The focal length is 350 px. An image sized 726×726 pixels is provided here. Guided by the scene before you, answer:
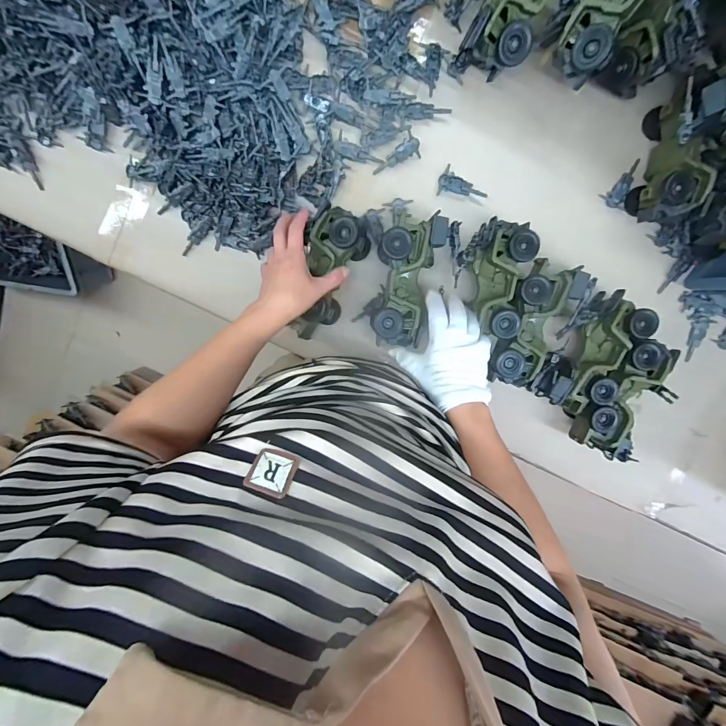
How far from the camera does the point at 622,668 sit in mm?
1176

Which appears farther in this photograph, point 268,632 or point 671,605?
point 671,605

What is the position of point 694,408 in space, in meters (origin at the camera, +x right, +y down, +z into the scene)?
(0.604, 0.082, 0.630)

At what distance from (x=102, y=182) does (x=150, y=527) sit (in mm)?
609

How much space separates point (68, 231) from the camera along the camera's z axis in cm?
57.4

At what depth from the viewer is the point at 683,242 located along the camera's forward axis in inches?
21.78

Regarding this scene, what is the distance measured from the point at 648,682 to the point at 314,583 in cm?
169.5

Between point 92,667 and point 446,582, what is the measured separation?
156mm

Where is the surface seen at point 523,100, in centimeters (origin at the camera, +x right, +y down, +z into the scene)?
(24.5, -40.0, 52.6)

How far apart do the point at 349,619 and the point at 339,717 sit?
0.04 meters

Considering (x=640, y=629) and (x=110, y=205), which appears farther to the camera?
(x=640, y=629)

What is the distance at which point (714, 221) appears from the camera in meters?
0.50

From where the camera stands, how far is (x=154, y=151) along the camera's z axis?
52.8 cm

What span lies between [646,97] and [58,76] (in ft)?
2.88

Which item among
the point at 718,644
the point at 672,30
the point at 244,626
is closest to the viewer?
the point at 244,626

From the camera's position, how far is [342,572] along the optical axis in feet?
0.55

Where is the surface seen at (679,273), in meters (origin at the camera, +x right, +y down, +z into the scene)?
(0.525, -0.148, 0.573)

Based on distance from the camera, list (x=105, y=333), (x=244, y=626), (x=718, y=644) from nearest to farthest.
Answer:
(x=244, y=626) → (x=105, y=333) → (x=718, y=644)

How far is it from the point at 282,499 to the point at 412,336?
1.178ft

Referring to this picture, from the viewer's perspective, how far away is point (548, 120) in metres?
0.54

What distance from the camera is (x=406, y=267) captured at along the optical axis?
0.50m

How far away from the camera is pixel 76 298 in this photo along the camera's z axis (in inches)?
51.30

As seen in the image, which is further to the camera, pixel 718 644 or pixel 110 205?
pixel 718 644
